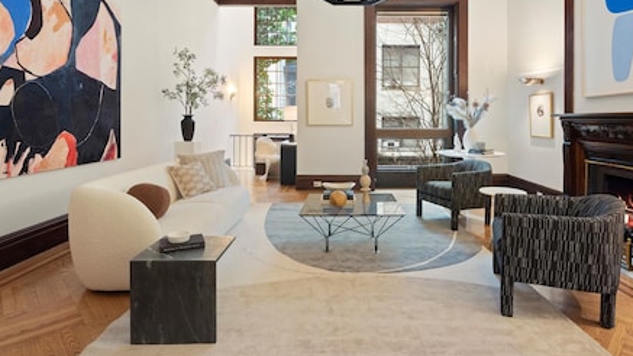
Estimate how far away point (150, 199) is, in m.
3.461
